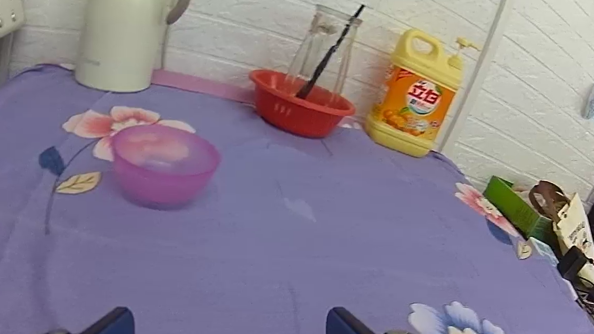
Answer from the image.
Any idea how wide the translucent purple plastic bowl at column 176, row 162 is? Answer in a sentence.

The translucent purple plastic bowl at column 176, row 162 measures 0.093 meters across.

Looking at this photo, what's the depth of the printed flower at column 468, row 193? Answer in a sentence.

As far as I can tell, the printed flower at column 468, row 193 is 0.655 meters from the camera.

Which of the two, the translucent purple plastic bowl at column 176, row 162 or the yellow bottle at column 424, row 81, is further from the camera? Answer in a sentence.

Between the translucent purple plastic bowl at column 176, row 162 and the yellow bottle at column 424, row 81, the object deeper in the scene is the yellow bottle.

